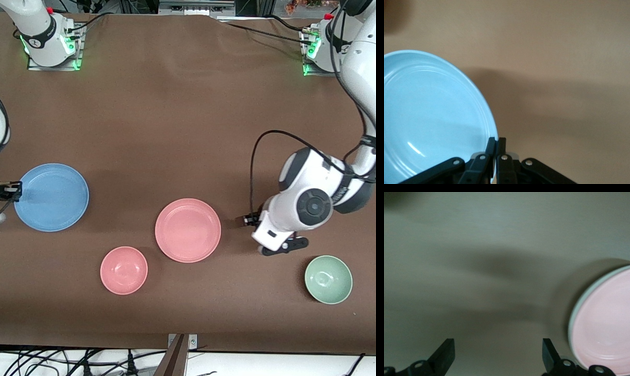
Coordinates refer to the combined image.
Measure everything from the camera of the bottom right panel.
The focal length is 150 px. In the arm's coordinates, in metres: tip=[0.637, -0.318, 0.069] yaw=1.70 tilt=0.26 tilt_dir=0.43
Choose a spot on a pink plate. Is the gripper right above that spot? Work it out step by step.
Pink plate: pixel (606, 324)
Spot straight below the gripper: (497, 308)
Gap right in the picture ≈ 0.184 m
Gap up in the picture ≈ -0.036 m
Picture right, in the arm's axes = (cos(yaw), sin(yaw)) = (cos(1.70), sin(1.70)) = (-0.129, 0.992)
Picture up, in the arm's axes = (-sin(yaw), cos(yaw)) = (-0.992, -0.129)
Move = gap right × picture right + gap up × picture up = 0.184 × (-0.129, 0.992) + (-0.036) × (-0.992, -0.129) = (0.012, 0.187) m
Target = tip + move = (0.637, -0.318) + (0.012, 0.187) = (0.649, -0.131) m
Distance to move = √(0.012² + 0.187²) = 0.187 m
Lined up (within 0.02 m)? 0.187 ≥ 0.02, so no
